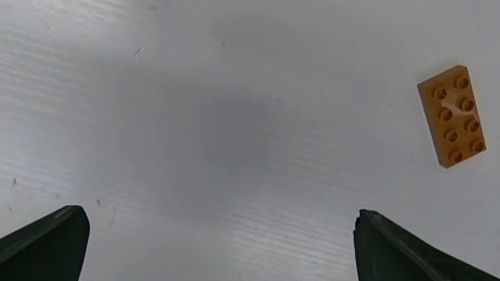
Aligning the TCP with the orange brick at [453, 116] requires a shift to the right.
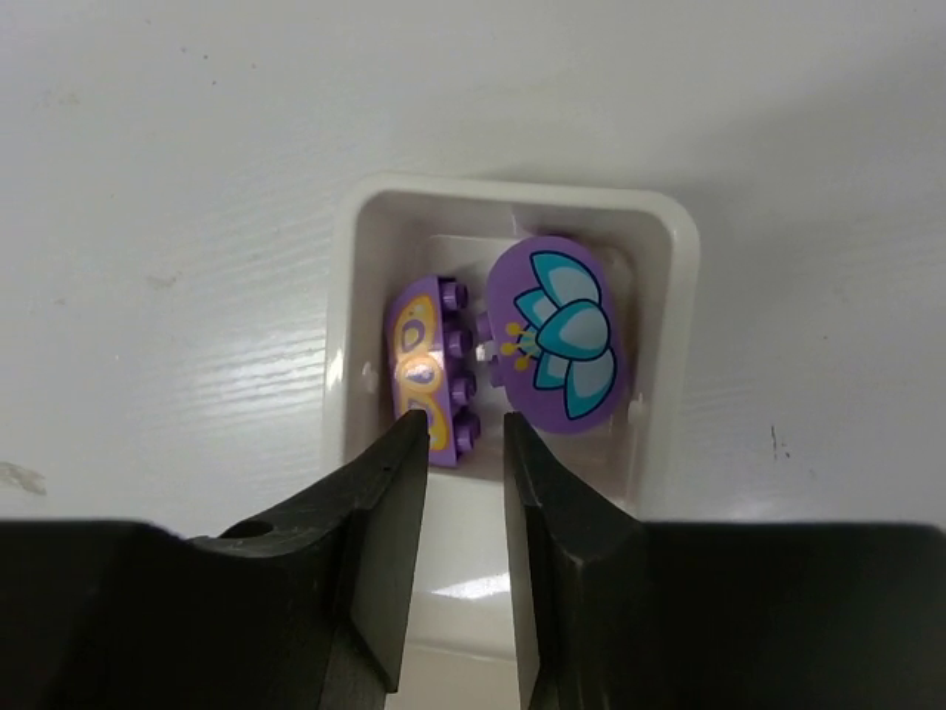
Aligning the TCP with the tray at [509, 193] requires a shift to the right.
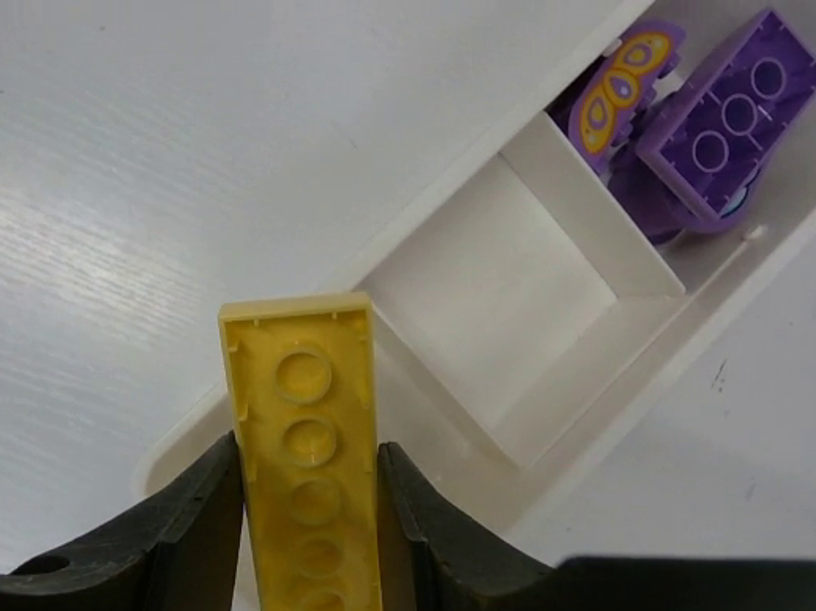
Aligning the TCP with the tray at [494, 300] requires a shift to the right.
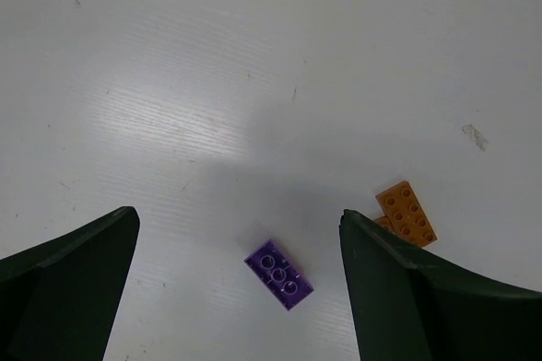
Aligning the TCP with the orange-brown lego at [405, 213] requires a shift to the right.
